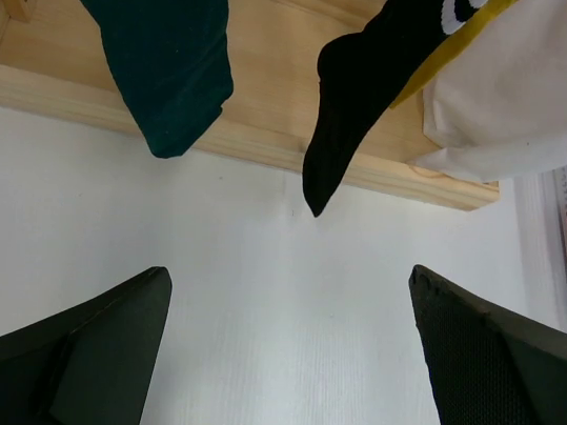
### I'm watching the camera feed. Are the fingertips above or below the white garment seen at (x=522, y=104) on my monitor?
below

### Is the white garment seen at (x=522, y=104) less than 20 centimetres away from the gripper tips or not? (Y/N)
N

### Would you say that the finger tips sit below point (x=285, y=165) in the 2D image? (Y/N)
Y

